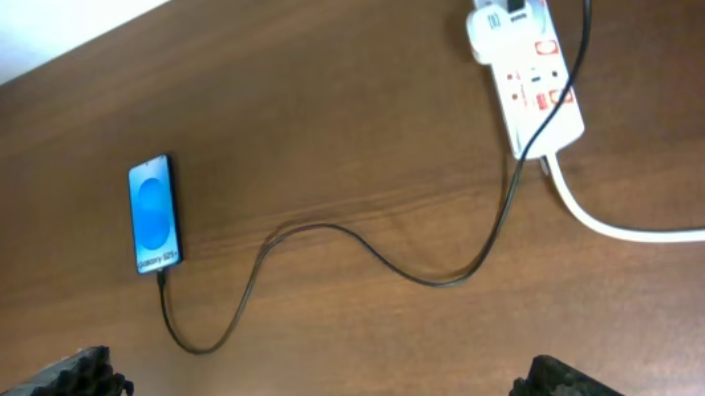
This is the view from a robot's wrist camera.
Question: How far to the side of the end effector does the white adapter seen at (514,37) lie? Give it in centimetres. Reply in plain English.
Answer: That's 18.3 cm to the right.

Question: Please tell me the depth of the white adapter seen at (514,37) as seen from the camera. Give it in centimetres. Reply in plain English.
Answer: The white adapter seen at (514,37) sits about 41.4 cm away.

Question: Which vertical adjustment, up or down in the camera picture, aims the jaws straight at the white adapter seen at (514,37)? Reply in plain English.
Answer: Up, as the camera sees it.

